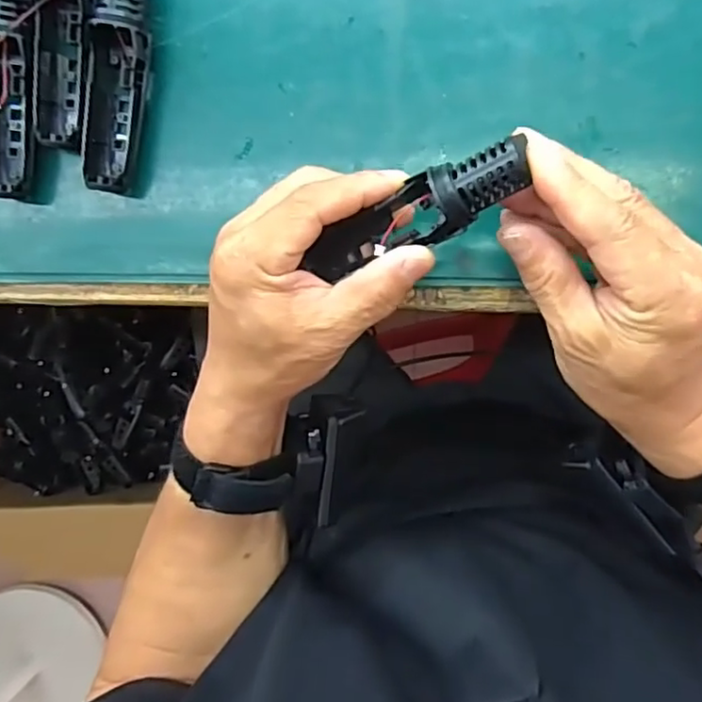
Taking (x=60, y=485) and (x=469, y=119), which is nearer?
(x=469, y=119)

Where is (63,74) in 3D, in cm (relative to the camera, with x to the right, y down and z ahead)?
(-16.0, -15.6, 34.9)

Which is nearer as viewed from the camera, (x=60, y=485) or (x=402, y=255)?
(x=402, y=255)

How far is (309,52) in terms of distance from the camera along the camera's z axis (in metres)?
0.333

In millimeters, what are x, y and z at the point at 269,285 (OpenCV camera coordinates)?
(-35, -30, 277)

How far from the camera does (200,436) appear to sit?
32.2cm

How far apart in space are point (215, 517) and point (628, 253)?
24.2 centimetres

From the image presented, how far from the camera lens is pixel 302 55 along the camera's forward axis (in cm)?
33.4

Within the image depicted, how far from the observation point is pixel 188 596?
0.349 m

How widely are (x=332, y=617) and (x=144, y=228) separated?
0.759 feet

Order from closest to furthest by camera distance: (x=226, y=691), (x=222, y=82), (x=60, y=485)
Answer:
1. (x=226, y=691)
2. (x=222, y=82)
3. (x=60, y=485)

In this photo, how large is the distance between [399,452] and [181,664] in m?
0.204

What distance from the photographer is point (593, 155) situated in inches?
12.46

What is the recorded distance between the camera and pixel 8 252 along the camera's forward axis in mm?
379

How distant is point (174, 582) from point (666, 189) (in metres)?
0.331

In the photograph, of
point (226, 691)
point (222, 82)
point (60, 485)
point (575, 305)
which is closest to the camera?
point (575, 305)

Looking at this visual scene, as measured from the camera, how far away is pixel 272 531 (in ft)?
1.208

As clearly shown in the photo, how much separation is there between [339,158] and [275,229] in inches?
3.65

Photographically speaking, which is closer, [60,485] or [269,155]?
[269,155]

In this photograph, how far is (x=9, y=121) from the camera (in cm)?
35.6

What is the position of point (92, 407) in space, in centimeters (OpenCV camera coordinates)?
(-36.1, 7.3, 92.7)

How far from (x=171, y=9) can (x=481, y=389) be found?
1.249 feet

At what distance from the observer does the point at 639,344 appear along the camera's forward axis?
252 millimetres
